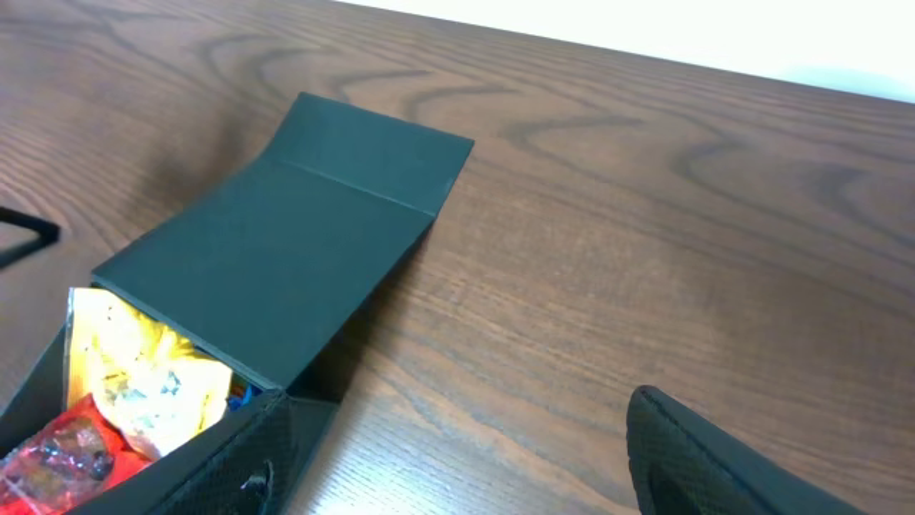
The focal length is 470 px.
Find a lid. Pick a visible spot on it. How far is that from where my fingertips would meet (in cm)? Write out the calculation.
Where the fingertips would meet: pixel (452, 425), depth ≈ 9.5 cm
Lid: pixel (259, 269), depth ≈ 35.2 cm
Forward = object depth − fingertip depth = 35.2 − 9.5 = 25.7 cm
Right of the fingertips ≈ -14.7 cm
Down from the fingertips ≈ -2.4 cm
Straight-line distance = √(forward² + right² + down²) = √(25.7² + (-14.7)² + (-2.4)²) = 29.7 cm
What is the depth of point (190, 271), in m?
0.353
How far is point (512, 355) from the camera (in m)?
0.337
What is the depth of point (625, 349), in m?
0.320
